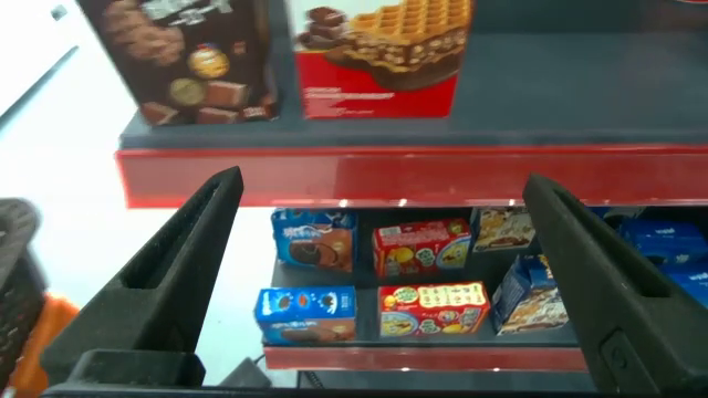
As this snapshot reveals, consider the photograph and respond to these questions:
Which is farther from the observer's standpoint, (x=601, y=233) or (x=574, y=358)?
(x=574, y=358)

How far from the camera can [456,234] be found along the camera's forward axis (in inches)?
20.97

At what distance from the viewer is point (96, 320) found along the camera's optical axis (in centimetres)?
7.2

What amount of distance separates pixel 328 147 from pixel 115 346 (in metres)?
0.189

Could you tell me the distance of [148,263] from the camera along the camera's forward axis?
0.086 metres

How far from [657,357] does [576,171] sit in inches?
7.62

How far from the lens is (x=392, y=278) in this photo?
0.586 m

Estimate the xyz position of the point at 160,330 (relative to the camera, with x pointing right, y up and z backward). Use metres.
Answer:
(-0.041, -0.027, -0.076)

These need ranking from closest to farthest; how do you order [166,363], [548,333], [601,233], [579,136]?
[166,363], [601,233], [579,136], [548,333]

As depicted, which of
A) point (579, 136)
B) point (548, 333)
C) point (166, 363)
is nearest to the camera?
point (166, 363)

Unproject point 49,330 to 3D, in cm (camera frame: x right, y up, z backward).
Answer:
(-25.5, -10.7, -30.1)

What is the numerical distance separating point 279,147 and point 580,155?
0.197 m

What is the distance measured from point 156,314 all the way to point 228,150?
0.188 meters

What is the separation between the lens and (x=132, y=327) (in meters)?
0.071

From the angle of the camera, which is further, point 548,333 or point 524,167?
point 548,333

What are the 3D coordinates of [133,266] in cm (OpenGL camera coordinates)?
(-5.1, -1.5, -8.3)

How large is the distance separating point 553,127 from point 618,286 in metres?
0.179

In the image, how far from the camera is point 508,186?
0.248m

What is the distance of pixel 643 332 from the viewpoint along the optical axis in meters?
0.076

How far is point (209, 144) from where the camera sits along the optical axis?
0.247m

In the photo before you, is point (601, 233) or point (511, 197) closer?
point (601, 233)

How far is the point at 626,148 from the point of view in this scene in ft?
0.752

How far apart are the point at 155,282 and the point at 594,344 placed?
0.109 meters
